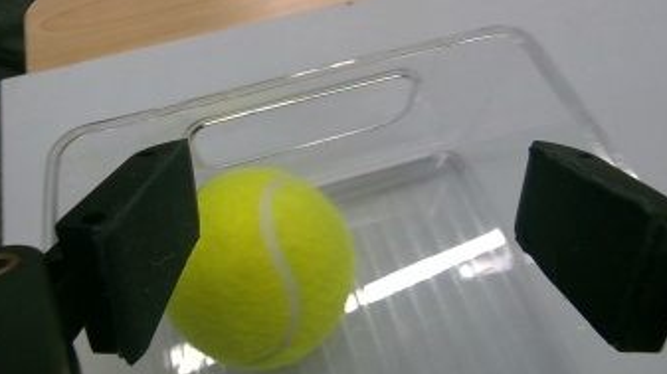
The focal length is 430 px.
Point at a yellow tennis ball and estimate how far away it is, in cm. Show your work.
Pixel: (264, 270)
Opposite edges: (241, 366), (293, 177)
Apparent span = sqrt((293 - 241)^2 + (366 - 177)^2) = 196 px
Real span ≈ 6.5 cm
Depth = focal length * real span / apparent span = 430 * 6.5 / 196 = 14.3 cm
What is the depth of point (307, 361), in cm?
17.3
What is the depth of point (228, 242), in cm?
13.2
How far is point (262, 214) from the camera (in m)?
0.136
